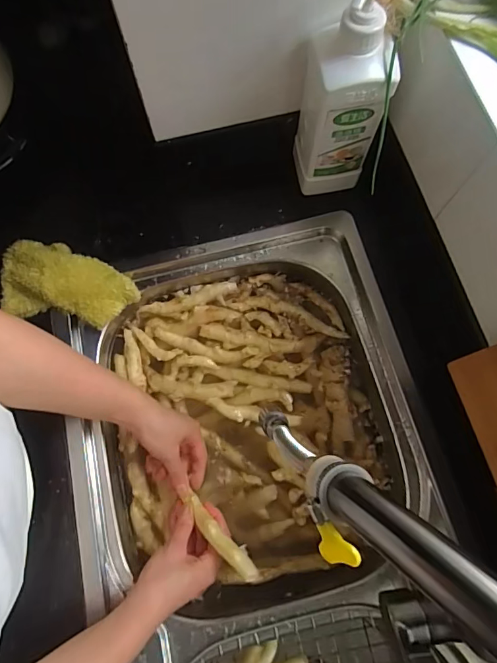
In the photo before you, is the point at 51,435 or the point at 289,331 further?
the point at 289,331

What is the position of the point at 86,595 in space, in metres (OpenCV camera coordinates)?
(-0.171, 0.271, 0.486)

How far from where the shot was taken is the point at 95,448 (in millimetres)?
532

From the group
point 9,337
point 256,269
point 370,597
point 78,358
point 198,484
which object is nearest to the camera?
point 9,337

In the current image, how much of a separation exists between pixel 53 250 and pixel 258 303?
27.5 centimetres

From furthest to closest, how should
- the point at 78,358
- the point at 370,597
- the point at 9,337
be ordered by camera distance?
the point at 370,597 → the point at 78,358 → the point at 9,337

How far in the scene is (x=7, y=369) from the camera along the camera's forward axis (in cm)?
39.6

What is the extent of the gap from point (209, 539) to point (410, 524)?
13.36 inches

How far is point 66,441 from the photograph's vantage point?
51.9 cm

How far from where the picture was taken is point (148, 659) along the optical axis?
48.3 cm

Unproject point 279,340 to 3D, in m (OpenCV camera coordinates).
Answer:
(0.040, 0.008, 0.604)

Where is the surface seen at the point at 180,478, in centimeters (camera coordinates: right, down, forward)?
(-8.1, 16.8, 53.4)

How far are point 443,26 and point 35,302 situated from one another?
0.531 metres

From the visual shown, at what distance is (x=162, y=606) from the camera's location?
45.0cm

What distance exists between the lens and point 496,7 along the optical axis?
38.8 centimetres

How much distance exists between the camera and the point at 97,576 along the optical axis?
1.629 ft

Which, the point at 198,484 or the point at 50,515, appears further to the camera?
the point at 198,484

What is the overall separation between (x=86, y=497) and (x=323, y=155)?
478 millimetres

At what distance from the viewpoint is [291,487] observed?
1.875ft

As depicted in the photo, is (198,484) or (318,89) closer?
(318,89)

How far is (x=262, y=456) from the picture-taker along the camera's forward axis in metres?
0.602

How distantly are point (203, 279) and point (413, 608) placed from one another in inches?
16.65

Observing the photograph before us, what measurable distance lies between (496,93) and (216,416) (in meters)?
0.519
